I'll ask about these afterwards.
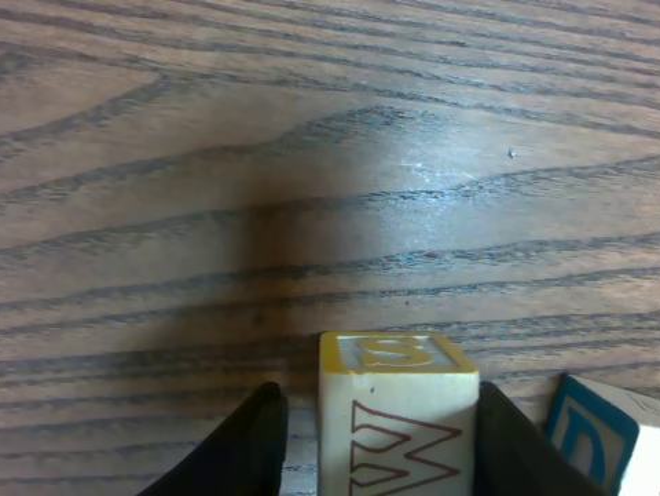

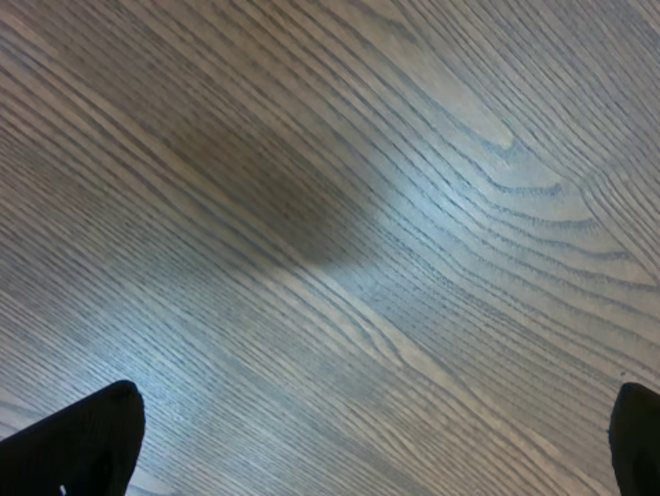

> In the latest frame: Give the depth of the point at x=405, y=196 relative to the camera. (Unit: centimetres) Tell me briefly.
23.5 cm, roughly.
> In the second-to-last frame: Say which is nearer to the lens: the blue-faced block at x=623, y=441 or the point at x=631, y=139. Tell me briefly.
The blue-faced block at x=623, y=441, by the look of it.
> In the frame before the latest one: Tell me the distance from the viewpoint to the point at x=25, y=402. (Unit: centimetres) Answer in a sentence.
It's about 11.1 cm away.
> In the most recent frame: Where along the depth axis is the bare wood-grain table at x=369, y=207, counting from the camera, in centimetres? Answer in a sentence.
Its depth is about 23.6 cm.
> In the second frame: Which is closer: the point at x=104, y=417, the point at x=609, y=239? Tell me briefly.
Going with the point at x=104, y=417.
